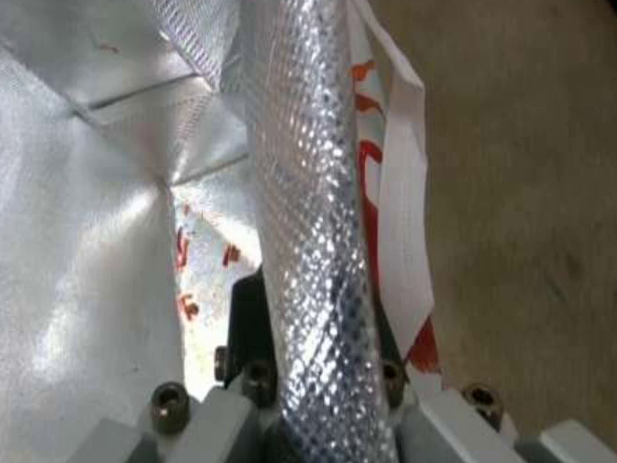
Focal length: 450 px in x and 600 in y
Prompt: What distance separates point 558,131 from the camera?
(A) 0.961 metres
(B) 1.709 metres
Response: A

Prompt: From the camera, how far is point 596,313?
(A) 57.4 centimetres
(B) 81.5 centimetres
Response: B

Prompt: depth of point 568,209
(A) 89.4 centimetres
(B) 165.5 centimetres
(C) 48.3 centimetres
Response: A

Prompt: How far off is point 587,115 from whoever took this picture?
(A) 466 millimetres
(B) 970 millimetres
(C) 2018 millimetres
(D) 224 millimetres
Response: B

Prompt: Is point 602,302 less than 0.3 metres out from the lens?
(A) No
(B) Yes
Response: A

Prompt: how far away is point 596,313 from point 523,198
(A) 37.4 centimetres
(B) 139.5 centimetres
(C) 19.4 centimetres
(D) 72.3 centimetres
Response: C

